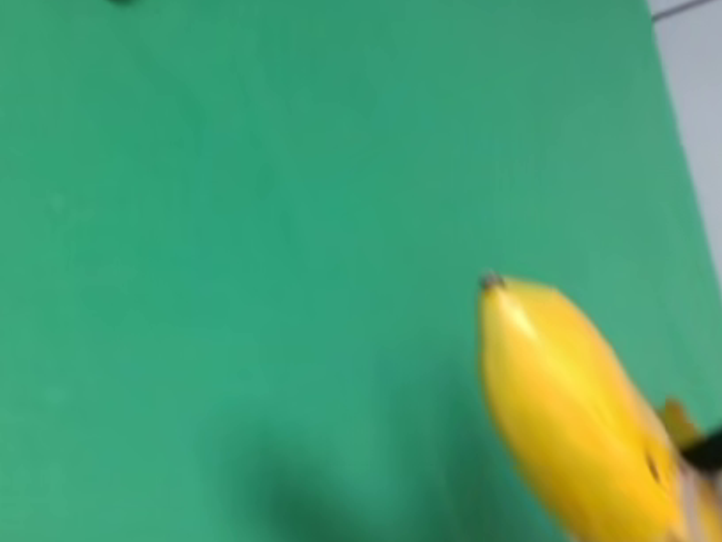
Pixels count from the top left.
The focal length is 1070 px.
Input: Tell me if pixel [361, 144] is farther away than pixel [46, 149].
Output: Yes.
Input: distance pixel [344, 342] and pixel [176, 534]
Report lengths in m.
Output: 0.109
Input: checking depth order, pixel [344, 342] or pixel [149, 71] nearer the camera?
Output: pixel [149, 71]
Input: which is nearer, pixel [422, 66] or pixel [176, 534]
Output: pixel [176, 534]
